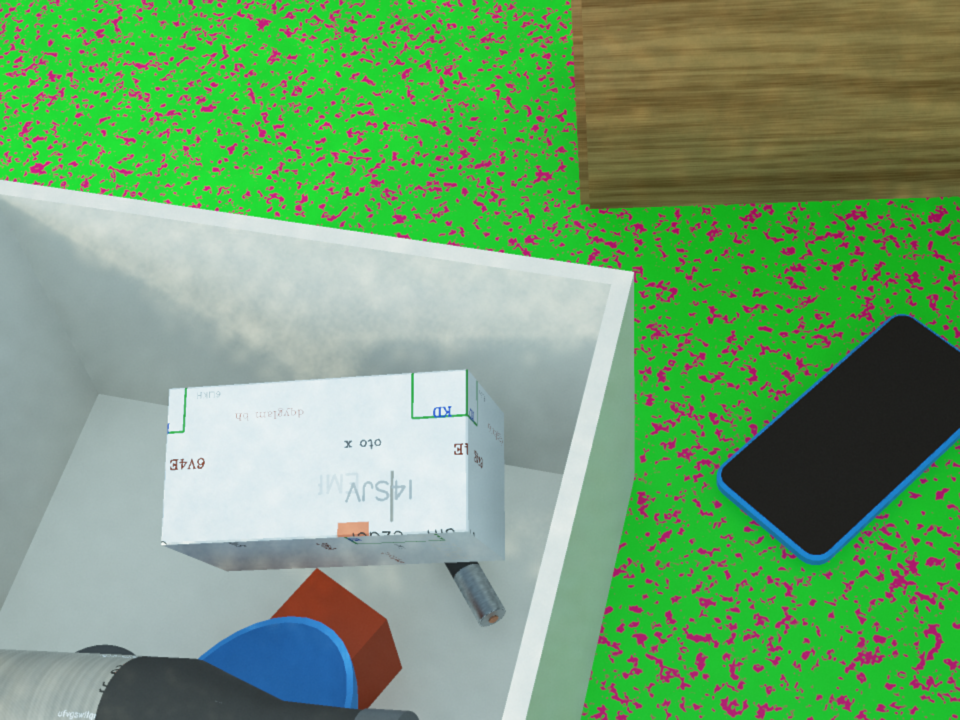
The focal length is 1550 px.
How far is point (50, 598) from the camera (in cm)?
77.0
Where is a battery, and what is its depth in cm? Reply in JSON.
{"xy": [477, 592], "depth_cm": 73.6}
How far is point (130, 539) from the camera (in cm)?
78.5
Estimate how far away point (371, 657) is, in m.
0.695
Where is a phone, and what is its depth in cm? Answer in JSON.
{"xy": [850, 441], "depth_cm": 77.5}
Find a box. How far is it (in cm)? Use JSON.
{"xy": [336, 472], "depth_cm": 63.5}
